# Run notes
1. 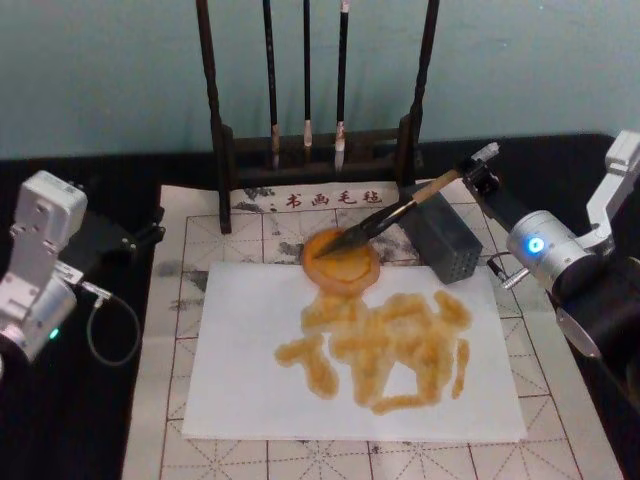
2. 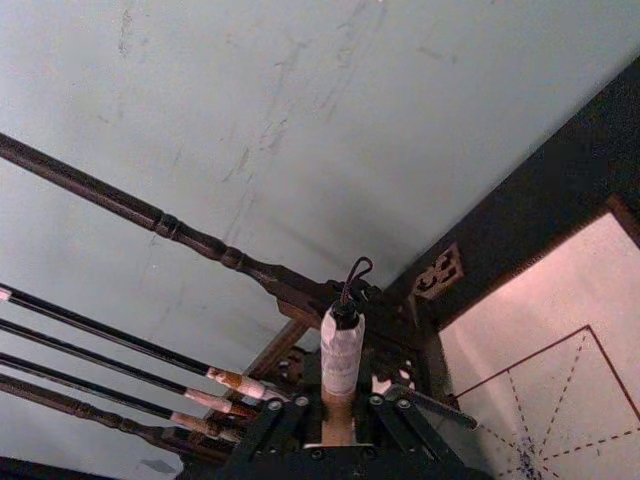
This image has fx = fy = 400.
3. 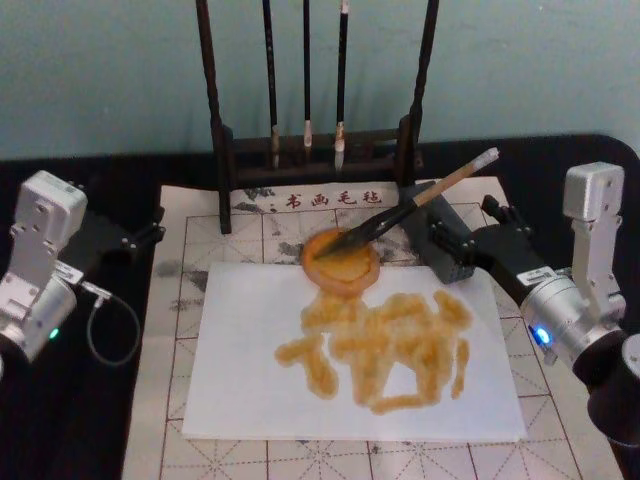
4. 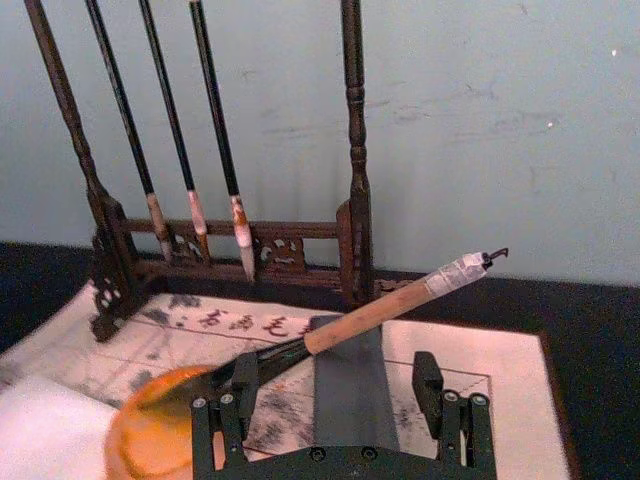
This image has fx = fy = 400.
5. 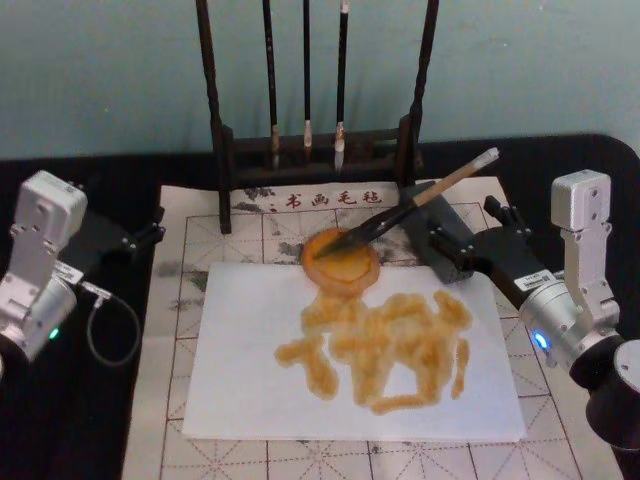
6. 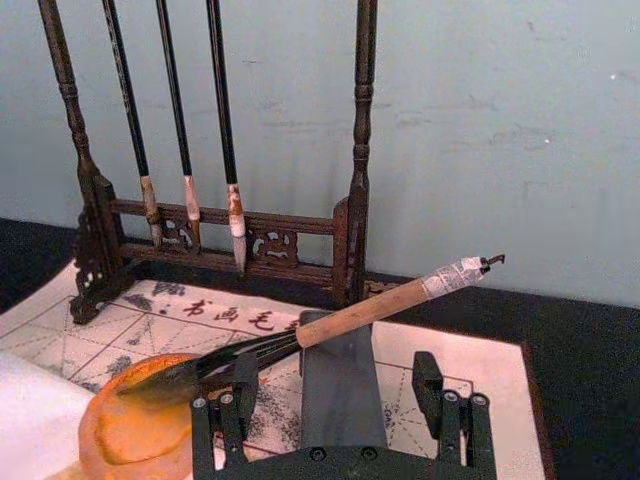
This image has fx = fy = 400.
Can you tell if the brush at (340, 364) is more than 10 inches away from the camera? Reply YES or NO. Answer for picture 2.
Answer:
NO
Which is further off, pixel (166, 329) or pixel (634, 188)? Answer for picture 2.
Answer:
pixel (166, 329)
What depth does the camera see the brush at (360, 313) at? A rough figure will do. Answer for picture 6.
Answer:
approx. 9 inches
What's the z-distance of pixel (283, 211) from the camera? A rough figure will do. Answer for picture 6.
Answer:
approx. 18 inches
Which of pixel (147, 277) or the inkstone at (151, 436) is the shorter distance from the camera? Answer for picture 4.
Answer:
the inkstone at (151, 436)
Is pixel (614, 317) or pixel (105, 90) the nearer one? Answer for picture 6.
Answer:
pixel (614, 317)
